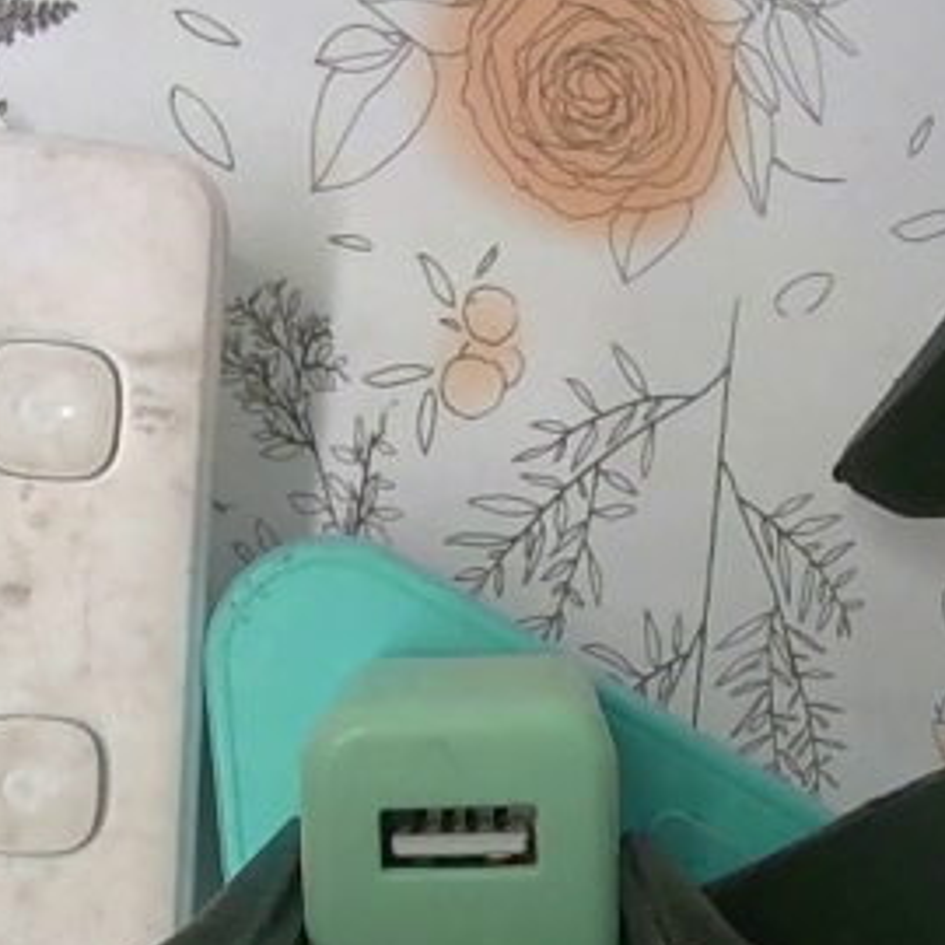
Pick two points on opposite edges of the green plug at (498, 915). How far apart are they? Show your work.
Actual size ≈ 2.6 cm
Endpoints: (306, 915), (617, 915)
Size in pixels = 617 - 306 = 311 px
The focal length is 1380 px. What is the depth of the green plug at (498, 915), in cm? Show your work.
Distance = focal length * actual size / size in pixels = 1380 * 2.6 / 311 = 11.5 cm
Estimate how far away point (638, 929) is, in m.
0.114
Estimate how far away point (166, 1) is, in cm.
18.3
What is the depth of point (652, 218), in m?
0.203
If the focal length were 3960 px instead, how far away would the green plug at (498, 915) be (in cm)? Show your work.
Distance = focal length * actual size / size in pixels = 3960 * 2.6 / 311 = 33.1 cm
